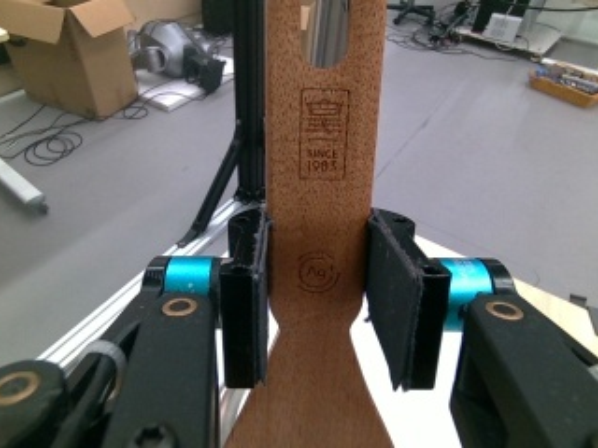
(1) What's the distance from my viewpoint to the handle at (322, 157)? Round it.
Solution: The depth of the handle at (322, 157) is 9 centimeters.
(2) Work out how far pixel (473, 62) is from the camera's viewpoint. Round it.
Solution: Seen from the camera, pixel (473, 62) lies at a depth of 281 centimeters.
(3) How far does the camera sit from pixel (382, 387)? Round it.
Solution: Relative to the camera, pixel (382, 387) sits at a depth of 43 centimeters.
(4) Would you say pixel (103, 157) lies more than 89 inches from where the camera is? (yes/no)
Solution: No.
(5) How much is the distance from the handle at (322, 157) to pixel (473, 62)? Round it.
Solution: Measured point to point, the handle at (322, 157) and pixel (473, 62) are 316 centimeters apart.
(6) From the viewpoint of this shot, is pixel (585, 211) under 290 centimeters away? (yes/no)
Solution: Yes.
